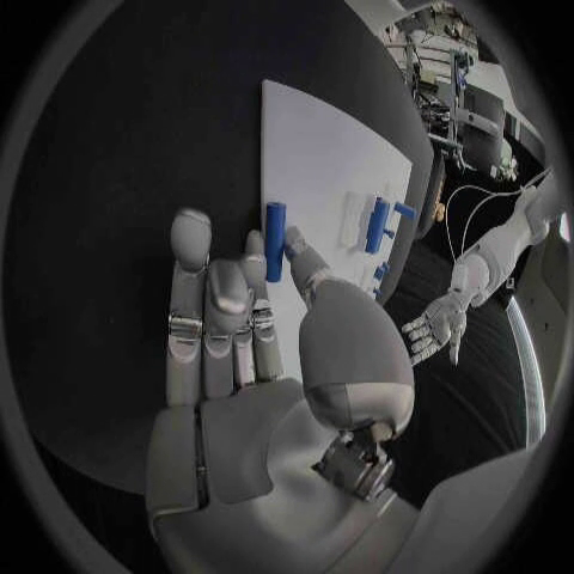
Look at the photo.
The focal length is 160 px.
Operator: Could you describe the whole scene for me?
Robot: A grey robotic hand reaches over a dark surface with a pale, flat board on it, and several small coloured pieces are nearby. A second robotic arm and hand are visible on the right. Behind them is a cluttered area with equipment and cables.
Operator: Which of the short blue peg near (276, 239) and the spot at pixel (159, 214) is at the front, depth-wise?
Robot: The spot at pixel (159, 214)
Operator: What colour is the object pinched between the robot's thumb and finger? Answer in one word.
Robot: Blue
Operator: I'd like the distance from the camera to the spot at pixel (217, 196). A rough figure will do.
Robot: ~91 millimeters
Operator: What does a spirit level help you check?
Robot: Whether a surface is level or plumb
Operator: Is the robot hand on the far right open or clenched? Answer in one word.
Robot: Open
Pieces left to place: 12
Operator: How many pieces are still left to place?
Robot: There are 12 pieces left to place.
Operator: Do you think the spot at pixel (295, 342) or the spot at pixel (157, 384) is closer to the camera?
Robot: The spot at pixel (157, 384)
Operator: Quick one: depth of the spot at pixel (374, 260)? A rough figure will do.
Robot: ~294 millimeters
